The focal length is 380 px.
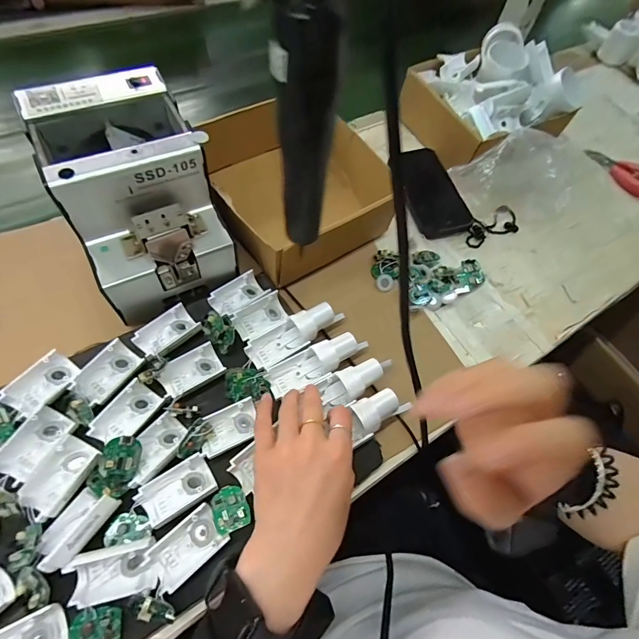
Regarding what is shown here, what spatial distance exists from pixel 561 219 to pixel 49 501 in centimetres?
65.6

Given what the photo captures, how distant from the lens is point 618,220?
0.551m

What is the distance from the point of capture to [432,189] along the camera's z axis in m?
0.536

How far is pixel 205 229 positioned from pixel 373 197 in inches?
8.79

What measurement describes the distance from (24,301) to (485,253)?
0.542 metres

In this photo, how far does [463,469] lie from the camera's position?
0.186 m

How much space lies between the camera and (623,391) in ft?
2.137

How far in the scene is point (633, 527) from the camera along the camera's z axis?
30.9 cm

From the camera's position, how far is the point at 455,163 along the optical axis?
54.1 centimetres

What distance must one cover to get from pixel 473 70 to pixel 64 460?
2.344 ft

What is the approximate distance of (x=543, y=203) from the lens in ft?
1.726

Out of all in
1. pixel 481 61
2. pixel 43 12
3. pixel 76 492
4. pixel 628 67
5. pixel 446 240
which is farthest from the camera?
pixel 628 67

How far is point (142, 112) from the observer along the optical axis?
1.198ft

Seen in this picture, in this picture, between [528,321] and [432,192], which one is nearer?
[528,321]

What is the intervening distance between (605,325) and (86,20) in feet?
4.463

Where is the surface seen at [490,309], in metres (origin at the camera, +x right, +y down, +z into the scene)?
(0.206, -0.012, 0.459)

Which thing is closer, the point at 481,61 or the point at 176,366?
the point at 176,366

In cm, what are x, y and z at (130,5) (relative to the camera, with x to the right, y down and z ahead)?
(-35.4, -58.9, 71.2)

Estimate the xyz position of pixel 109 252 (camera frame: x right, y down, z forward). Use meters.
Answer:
(-0.190, -0.061, 0.344)

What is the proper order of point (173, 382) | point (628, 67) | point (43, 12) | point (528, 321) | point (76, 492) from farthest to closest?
point (628, 67) → point (43, 12) → point (528, 321) → point (173, 382) → point (76, 492)

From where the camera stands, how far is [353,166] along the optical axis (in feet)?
1.622

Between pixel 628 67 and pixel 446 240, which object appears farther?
pixel 628 67

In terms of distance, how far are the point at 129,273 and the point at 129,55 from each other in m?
0.634
